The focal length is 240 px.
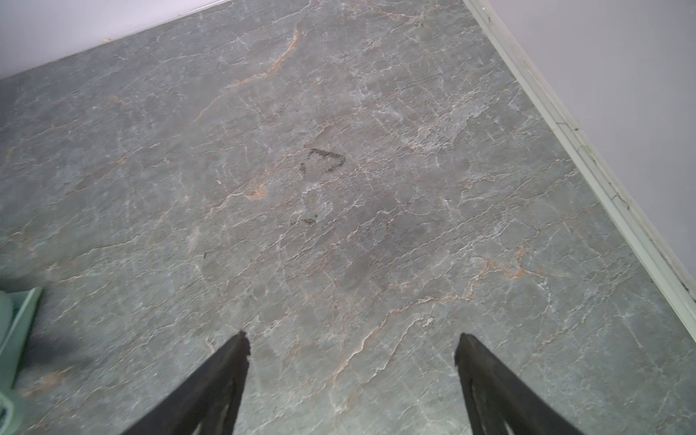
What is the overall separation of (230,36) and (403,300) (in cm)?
38.8

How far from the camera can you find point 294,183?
257 millimetres

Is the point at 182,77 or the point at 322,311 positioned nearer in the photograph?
the point at 322,311

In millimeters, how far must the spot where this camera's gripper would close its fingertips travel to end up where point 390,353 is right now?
127

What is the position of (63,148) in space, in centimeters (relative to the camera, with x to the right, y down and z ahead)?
(-36.0, -7.1, 30.4)

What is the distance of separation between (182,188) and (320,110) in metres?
0.174

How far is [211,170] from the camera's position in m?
0.273

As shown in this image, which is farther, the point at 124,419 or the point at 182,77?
the point at 182,77

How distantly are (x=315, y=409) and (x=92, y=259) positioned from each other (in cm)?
26.7

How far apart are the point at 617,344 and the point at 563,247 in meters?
0.075

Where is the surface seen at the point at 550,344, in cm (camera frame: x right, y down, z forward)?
(15.7, 10.0, 19.3)

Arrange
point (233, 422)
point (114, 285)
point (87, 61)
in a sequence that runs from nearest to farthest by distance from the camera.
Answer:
point (233, 422)
point (114, 285)
point (87, 61)

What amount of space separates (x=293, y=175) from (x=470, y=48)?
0.830 feet

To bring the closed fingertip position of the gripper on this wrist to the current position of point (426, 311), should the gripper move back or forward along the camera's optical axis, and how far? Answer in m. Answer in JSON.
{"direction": "forward", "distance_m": 0.114}

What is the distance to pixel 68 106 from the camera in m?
0.326

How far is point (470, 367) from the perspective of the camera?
8.6cm

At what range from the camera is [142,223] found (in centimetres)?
26.1

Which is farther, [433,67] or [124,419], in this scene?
[433,67]

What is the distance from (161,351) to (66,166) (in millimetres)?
254

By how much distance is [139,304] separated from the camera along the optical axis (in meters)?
0.234

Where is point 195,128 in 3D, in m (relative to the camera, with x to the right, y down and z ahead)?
(-0.188, -0.092, 0.293)

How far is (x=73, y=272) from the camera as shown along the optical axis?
0.251 m

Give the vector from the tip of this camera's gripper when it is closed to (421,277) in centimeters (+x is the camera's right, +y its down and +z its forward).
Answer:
(6.3, 0.6, 12.3)

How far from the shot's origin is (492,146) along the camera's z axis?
0.817ft

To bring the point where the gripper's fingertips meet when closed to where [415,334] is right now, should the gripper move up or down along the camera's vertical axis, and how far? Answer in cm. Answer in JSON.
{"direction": "down", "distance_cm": 4.7}

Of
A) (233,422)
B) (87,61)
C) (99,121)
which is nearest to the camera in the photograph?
(233,422)

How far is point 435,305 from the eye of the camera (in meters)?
0.209
